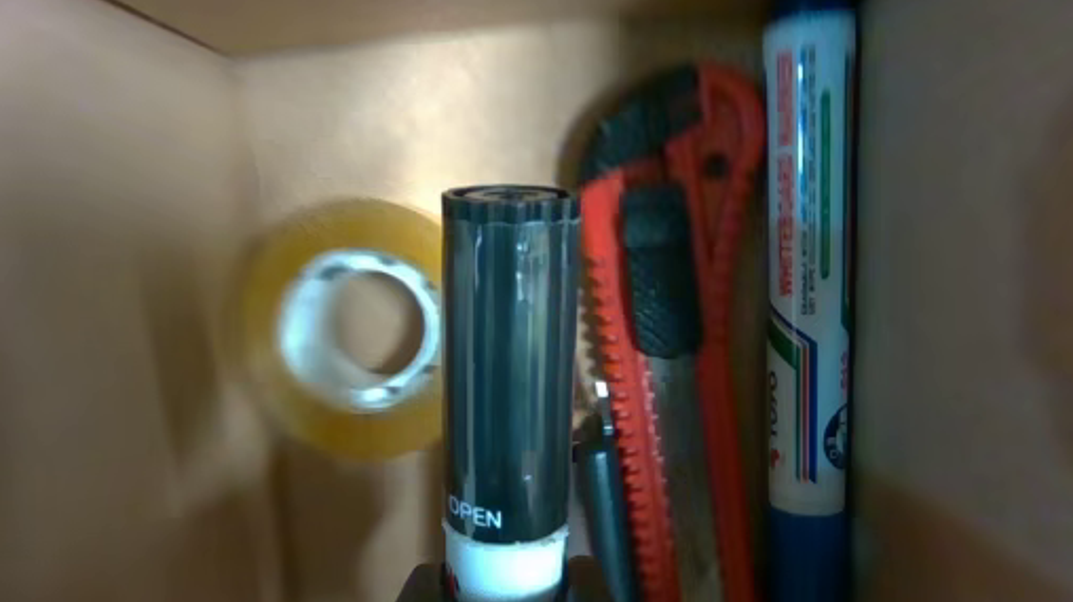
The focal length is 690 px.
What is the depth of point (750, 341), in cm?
14.1
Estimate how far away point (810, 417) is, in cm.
13.2
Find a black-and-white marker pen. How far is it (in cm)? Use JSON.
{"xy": [514, 222], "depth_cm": 6.6}
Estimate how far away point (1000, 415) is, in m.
0.088
